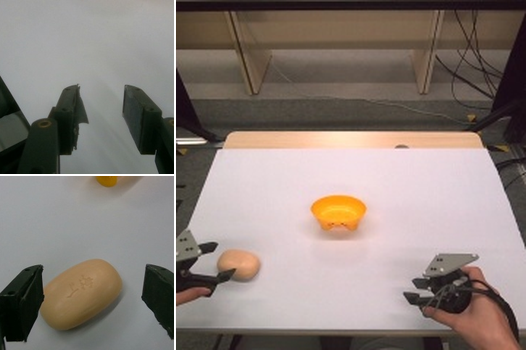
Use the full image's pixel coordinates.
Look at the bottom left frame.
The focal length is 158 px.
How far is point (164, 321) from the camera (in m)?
0.076
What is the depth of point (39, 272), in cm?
9.2
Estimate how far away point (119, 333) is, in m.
0.163
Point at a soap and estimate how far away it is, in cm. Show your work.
Pixel: (81, 292)
Endpoints: (43, 317), (115, 269)
Size in pixels = sqrt((115 - 43)^2 + (317 - 269)^2) = 87 px
True size ≈ 9.3 cm
Distance = focal length * true size / size in pixels = 158 * 9.3 / 87 = 16.9 cm
